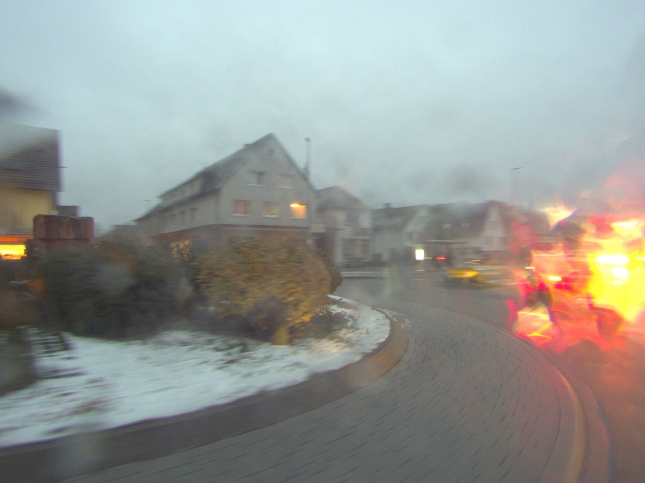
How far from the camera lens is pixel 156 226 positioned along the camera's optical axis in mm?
52167

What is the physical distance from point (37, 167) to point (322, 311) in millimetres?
30744

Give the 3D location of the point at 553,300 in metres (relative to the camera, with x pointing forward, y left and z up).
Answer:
(9.80, -5.40, -1.33)

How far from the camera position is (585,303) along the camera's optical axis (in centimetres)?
953

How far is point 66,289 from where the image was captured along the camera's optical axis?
5312mm

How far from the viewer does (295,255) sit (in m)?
5.97

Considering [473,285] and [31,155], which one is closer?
[473,285]

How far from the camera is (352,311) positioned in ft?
27.2

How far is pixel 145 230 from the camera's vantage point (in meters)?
51.0

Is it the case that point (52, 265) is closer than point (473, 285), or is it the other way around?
point (52, 265)

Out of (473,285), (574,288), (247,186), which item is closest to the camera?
(574,288)

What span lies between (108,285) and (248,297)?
1908 millimetres

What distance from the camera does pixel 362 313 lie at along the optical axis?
8.22 metres

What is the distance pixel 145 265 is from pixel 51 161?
31.1 meters

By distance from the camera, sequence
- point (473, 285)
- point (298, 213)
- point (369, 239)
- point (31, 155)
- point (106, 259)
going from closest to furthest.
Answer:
1. point (106, 259)
2. point (473, 285)
3. point (31, 155)
4. point (298, 213)
5. point (369, 239)

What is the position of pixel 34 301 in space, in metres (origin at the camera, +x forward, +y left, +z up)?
(5.34, 3.99, -0.80)

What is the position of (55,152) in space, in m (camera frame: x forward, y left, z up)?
(31.29, 21.53, 6.89)

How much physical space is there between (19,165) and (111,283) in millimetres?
30718

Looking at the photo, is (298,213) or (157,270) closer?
(157,270)

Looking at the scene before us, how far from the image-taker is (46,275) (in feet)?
17.6

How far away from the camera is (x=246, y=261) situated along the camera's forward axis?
560 cm

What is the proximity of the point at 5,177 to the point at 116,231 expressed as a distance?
26.7 meters

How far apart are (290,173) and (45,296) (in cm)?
3547
